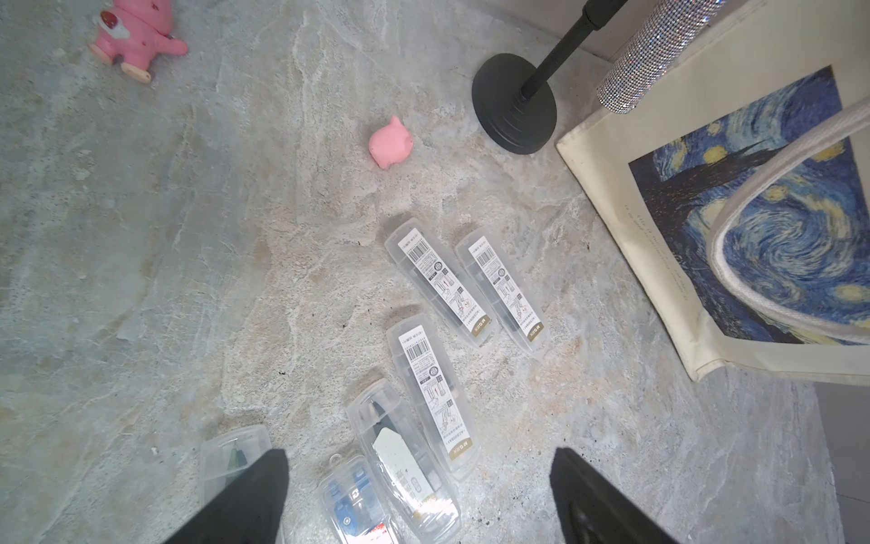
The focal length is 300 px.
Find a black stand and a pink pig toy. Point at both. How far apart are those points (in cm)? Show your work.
Black stand: at (512, 95), depth ≈ 34.8 cm
Pink pig toy: at (391, 142), depth ≈ 27.8 cm
Difference in the image plane ≈ 15.5 cm
Depth difference = 34.8 - 27.8 = 7.0 cm
Total distance = √(difference in the image plane² + depth difference²) = √(15.5² + 7.0²) = 17.0 cm
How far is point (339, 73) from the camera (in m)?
0.29
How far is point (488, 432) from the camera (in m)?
0.29
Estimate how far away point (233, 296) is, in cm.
23.3
